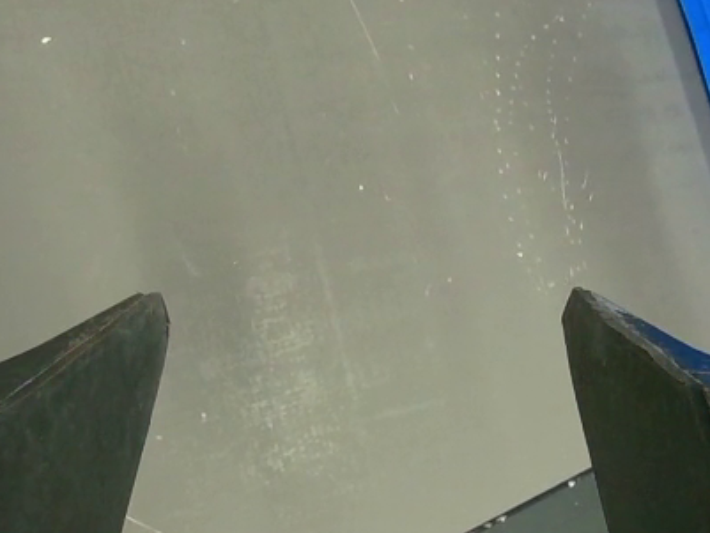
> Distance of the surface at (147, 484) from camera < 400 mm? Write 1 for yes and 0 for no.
1
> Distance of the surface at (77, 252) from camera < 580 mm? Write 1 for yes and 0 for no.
1
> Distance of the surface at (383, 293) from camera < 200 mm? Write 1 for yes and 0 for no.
0
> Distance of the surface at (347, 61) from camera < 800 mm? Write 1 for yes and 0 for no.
1
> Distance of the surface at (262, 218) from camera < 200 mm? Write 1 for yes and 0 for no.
0
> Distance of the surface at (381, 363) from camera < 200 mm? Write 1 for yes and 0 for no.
0
